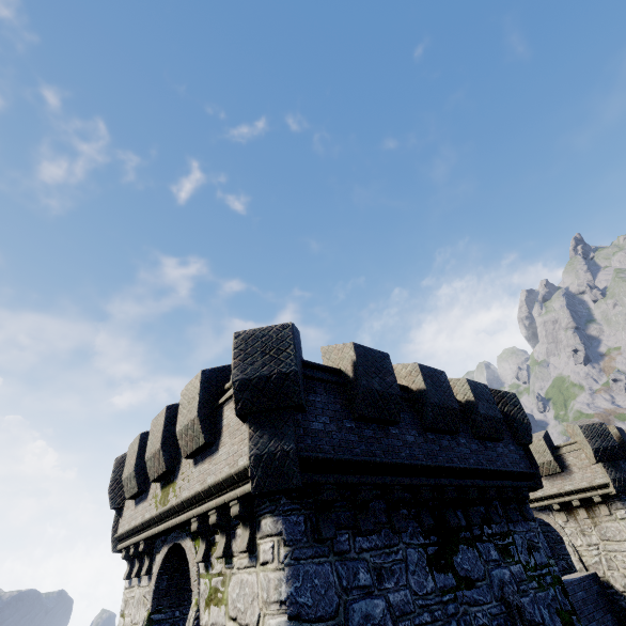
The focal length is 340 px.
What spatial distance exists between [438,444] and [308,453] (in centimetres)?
449

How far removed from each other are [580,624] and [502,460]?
4290 millimetres

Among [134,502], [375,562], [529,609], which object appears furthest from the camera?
[134,502]

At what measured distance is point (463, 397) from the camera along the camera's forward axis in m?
11.2

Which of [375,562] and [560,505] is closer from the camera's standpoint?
[375,562]

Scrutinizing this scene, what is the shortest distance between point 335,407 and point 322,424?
64 cm

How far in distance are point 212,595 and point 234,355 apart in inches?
194

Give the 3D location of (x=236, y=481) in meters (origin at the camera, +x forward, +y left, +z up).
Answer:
(6.81, 1.51, -3.38)

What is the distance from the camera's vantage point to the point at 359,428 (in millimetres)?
7775

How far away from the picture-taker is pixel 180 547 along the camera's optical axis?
9.52 meters

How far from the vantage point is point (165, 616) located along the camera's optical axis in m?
9.30

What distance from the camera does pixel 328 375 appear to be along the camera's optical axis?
26.6ft

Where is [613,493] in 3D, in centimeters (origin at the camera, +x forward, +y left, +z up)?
(1707, -1466, -892)

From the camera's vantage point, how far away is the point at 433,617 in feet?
22.6

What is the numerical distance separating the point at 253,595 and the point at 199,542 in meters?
2.77

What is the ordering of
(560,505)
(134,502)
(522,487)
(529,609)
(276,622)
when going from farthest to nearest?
(560,505), (134,502), (522,487), (529,609), (276,622)

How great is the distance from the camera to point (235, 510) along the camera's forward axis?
6.67 meters

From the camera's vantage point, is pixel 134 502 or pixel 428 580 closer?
pixel 428 580

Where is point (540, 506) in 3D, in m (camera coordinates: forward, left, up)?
(19.30, -12.53, -10.88)

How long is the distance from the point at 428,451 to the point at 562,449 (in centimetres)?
1535

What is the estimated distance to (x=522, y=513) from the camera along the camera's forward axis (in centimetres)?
1071

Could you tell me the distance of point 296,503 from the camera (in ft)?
21.1

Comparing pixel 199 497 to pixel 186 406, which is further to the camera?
pixel 186 406
